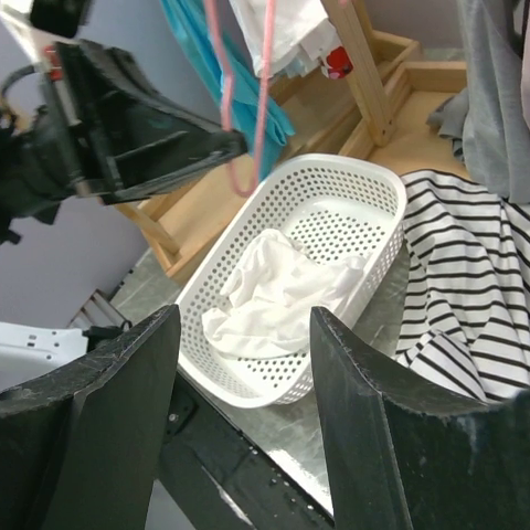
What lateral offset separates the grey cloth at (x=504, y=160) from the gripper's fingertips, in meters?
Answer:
Right 0.256 meters.
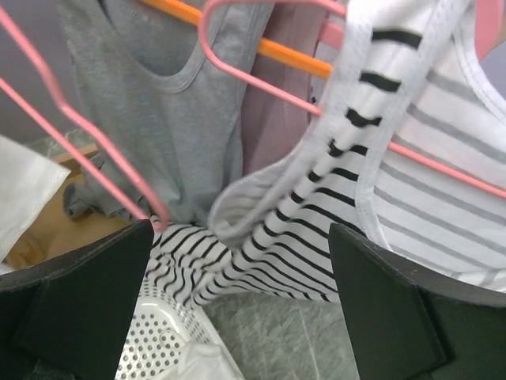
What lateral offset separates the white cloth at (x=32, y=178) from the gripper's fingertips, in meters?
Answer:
Left 0.144 meters.
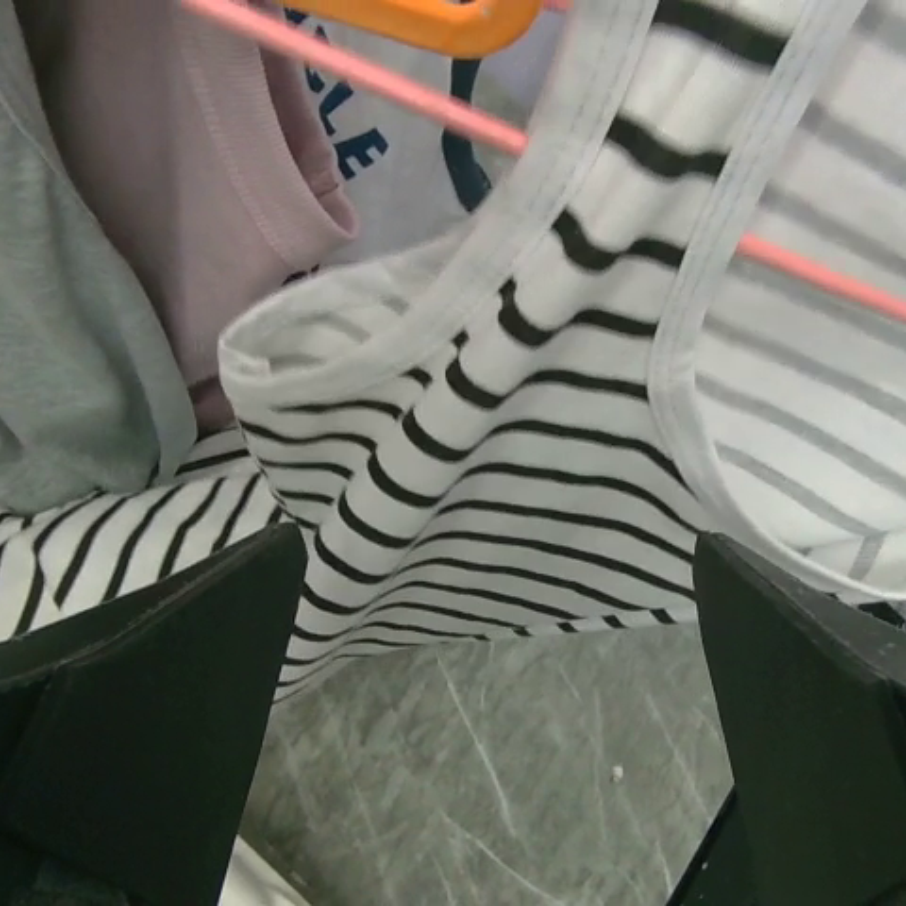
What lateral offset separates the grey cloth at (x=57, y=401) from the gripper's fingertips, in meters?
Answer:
Left 0.190 meters.
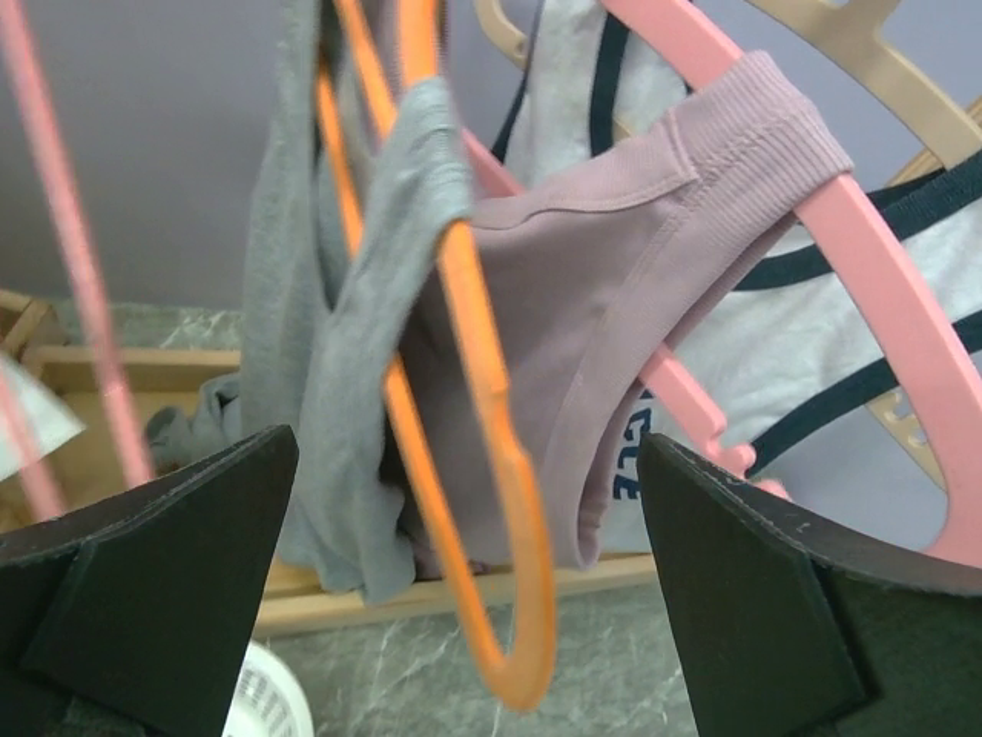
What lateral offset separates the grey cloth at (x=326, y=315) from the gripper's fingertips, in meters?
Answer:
Left 0.074 meters.
